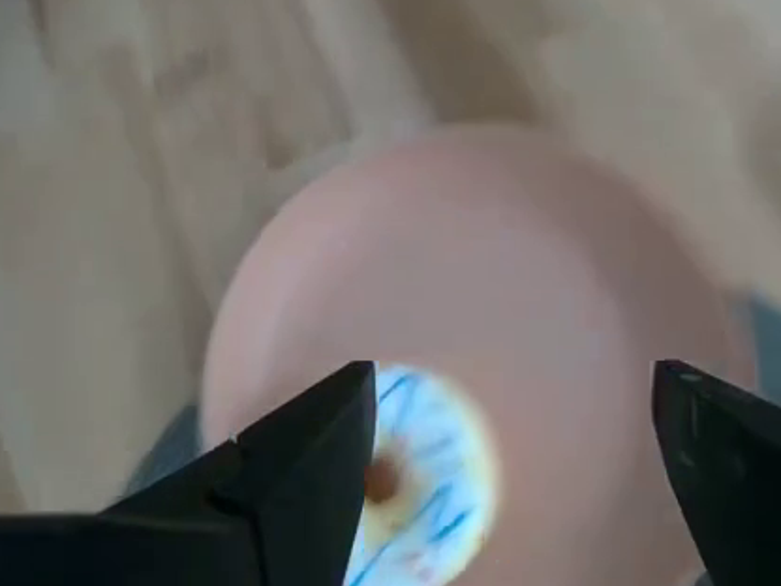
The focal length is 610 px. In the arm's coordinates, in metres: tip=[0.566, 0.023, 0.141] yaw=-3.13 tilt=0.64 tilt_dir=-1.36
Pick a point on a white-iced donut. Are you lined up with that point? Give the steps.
White-iced donut: pixel (408, 485)
Spot straight below the gripper: (539, 417)
Error right in the picture ≈ -0.042 m
Error up in the picture ≈ -0.024 m
Picture right, in the arm's axes = (cos(yaw), sin(yaw)) = (cos(-3.13), sin(-3.13)) = (-1.000, -0.012)
Picture up, in the arm's axes = (-sin(yaw), cos(yaw)) = (0.012, -1.000)
Move = error right × picture right + error up × picture up = -0.042 × (-1.000, -0.012) + (-0.024) × (0.012, -1.000) = (0.042, 0.025) m
Goal = tip + move = (0.566, 0.023) + (0.042, 0.025) = (0.608, 0.048) m
Distance to move = √(0.042² + 0.025²) = 0.049 m
Lined up (within 0.02 m)? 0.049 ≥ 0.02, so no
